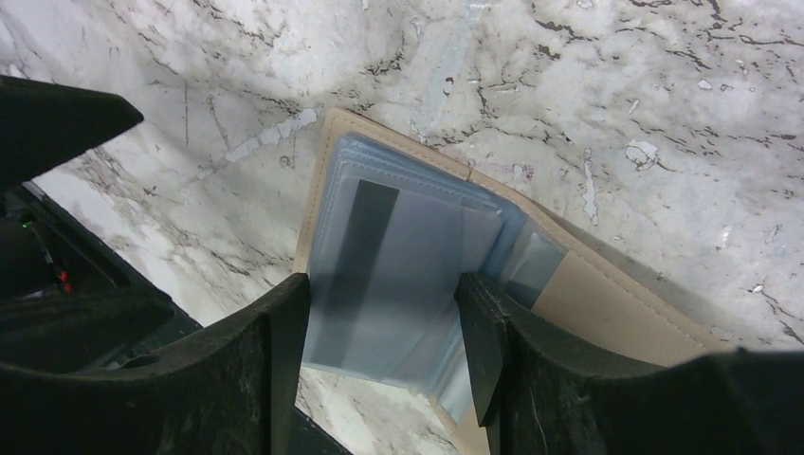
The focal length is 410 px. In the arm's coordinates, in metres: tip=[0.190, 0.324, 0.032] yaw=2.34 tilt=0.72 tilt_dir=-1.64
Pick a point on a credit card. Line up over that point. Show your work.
Credit card: pixel (378, 256)
Spot straight below the gripper: (386, 280)
Offset right in the image ≈ 0.000 m
Offset up in the image ≈ 0.011 m
Image right, in the arm's axes = (cos(yaw), sin(yaw)) = (cos(2.34), sin(2.34)) = (-0.696, 0.718)
Image up, in the arm's axes = (-sin(yaw), cos(yaw)) = (-0.718, -0.696)
Move = offset right × image right + offset up × image up = 0.000 × (-0.696, 0.718) + 0.011 × (-0.718, -0.696) = (-0.008, -0.008) m
Goal = tip + move = (0.190, 0.324) + (-0.008, -0.008) = (0.182, 0.316) m
Distance to move = √((-0.008)² + (-0.008)²) = 0.011 m
Lined up before moving (within 0.02 m)? 0.011 < 0.02, so yes
